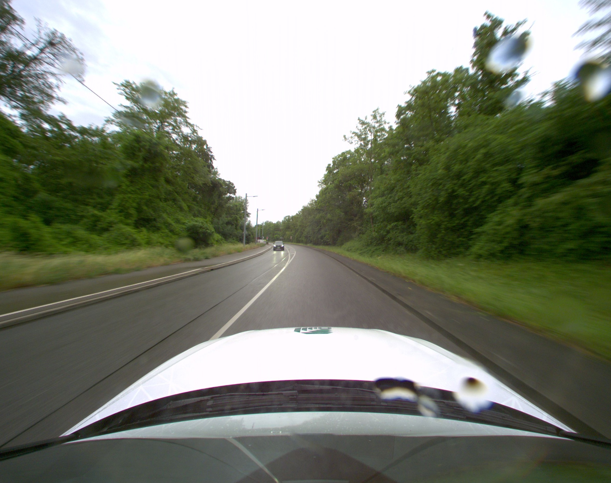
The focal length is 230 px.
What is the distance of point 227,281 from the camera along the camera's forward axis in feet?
29.7

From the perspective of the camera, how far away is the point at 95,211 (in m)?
14.9

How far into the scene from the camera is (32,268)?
7649mm

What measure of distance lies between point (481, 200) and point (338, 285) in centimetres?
873

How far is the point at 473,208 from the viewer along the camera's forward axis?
38.6ft

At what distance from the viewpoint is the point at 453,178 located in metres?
11.3

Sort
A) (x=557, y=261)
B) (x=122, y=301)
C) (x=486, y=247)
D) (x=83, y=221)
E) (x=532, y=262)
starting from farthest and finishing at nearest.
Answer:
(x=83, y=221)
(x=486, y=247)
(x=532, y=262)
(x=557, y=261)
(x=122, y=301)

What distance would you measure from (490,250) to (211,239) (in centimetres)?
2208

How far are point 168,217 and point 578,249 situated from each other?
26.0 metres

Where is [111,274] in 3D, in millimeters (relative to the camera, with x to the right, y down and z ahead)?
(-8109, 1395, 9328)

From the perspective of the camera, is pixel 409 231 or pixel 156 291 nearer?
pixel 156 291

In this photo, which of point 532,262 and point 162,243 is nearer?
point 532,262

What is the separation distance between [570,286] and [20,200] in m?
25.4

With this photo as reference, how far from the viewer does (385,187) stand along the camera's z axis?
800 inches

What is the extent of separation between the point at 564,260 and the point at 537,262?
673 millimetres

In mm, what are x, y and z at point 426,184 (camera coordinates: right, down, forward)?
(6268, -2959, 12275)

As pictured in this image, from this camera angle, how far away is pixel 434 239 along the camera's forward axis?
1301 cm

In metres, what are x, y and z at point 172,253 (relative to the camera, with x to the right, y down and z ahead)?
(-9.28, 0.87, 15.51)

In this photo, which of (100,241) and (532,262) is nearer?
(532,262)

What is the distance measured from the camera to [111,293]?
6.40m

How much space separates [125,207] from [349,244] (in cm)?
2137

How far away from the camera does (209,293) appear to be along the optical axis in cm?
677

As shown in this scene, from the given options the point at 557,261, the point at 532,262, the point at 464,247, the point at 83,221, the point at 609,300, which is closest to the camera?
the point at 609,300
